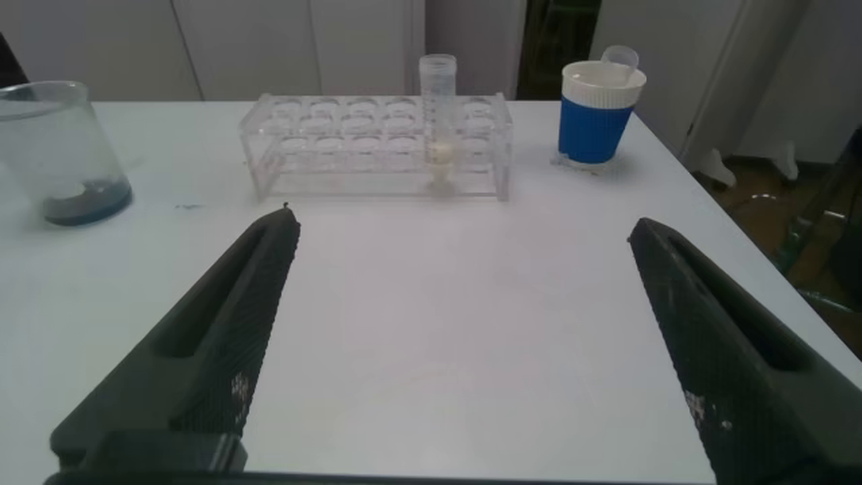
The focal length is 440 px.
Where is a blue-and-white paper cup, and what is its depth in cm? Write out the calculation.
Pixel: (602, 85)
Edge pixels: (599, 164), (604, 63)
Size in the image = sqrt((604 - 599)^2 + (164 - 63)^2) = 101 px
Actual size ≈ 10.0 cm
Depth = focal length * actual size / size in the image = 440 * 10.0 / 101 = 43.6 cm
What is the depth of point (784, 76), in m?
1.631
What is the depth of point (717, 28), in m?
1.321
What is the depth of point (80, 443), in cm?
6.1
